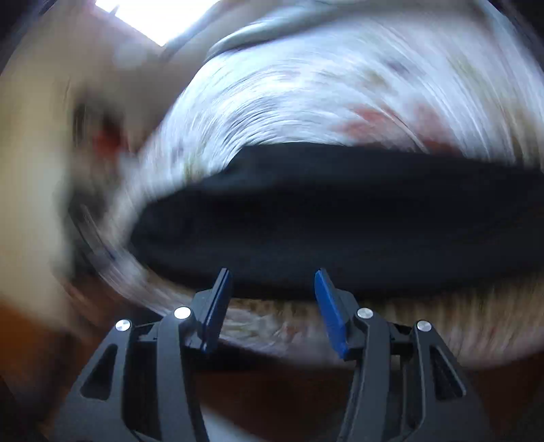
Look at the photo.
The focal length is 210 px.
Taking the surface at <332, 153> as the closer one, how much farther is the surface at <287, 44>, in millimeters? Just the number. Answer: 447
What is the depth value of the pants at pixel <340, 211>, in millimeters? Just the number. Answer: 199
What's the depth to the surface at <270, 190>, in millimeters? Just the number. Answer: 243
Estimate the distance from the camera to the surface at <379, 126>. Give it in millimeters. Just the number. Answer: 212
The surface at <277, 172> — depth, in millimeters? Just the number. Answer: 246
